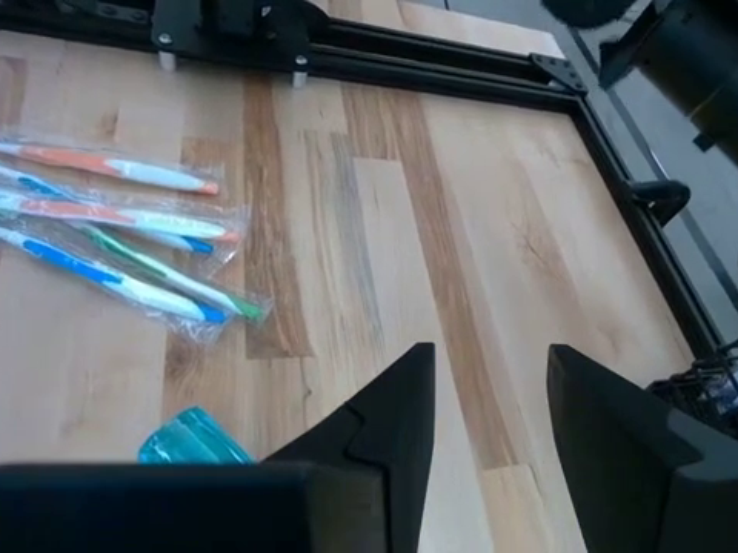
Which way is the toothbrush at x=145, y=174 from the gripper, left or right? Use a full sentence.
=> Horizontally, the toothbrush at x=145, y=174 is offset from the gripper to the left.
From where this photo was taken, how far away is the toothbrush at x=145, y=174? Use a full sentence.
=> The distance from the camera to the toothbrush at x=145, y=174 comes out to 34.4 centimeters.
